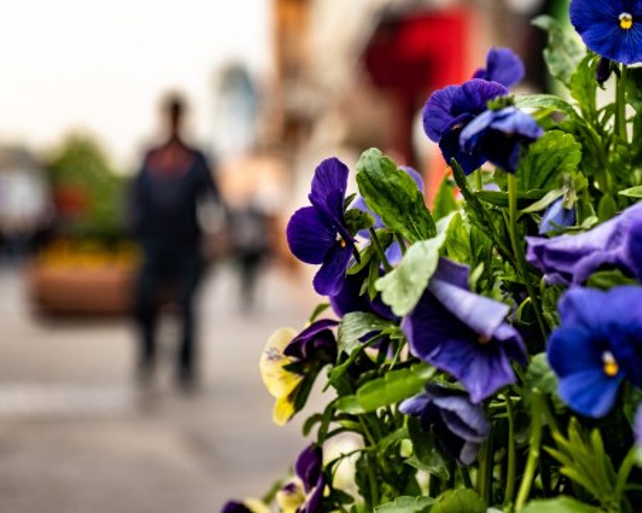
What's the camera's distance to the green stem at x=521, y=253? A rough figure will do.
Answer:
0.82 metres
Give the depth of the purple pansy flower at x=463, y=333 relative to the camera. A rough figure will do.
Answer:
0.79 metres
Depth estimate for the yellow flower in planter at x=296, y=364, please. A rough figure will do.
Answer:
0.86 metres
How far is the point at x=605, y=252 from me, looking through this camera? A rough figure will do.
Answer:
0.78 metres
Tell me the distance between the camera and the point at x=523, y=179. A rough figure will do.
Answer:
0.83 metres
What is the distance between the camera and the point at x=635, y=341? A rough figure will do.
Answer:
0.76 metres
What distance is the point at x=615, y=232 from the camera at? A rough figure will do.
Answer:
0.79 metres
